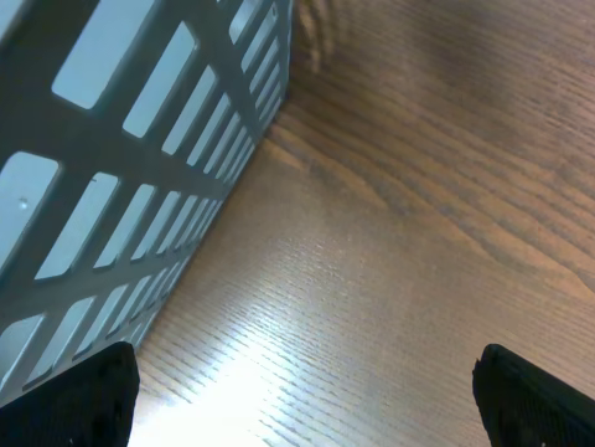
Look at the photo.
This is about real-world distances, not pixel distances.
A straight line from pixel (337, 235) to pixel (79, 142) would be 8.3in long.
Pixel (387, 39) is at a depth of 10.9in.
Of pixel (337, 235) and pixel (221, 150), nearest the camera position is pixel (221, 150).
Checking pixel (79, 142) against pixel (466, 201), the farther from the camera turns out to be pixel (466, 201).
The direct distance between pixel (549, 114) and pixel (577, 152) works out to 1.2in.
Measured from the camera, pixel (577, 152) is 10.4in away.
